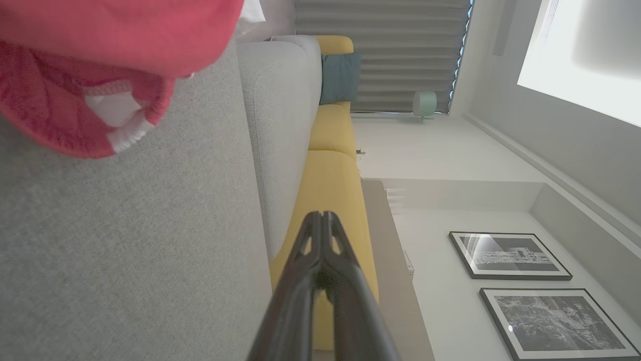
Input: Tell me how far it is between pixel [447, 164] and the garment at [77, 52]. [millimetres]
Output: 2554 mm
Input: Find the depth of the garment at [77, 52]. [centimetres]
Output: 7.2 cm
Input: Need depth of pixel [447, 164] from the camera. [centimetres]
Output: 234.2 cm
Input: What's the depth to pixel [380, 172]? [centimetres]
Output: 219.8 cm
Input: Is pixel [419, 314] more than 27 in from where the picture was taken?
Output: yep
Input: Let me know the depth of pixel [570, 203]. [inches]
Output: 71.7 in
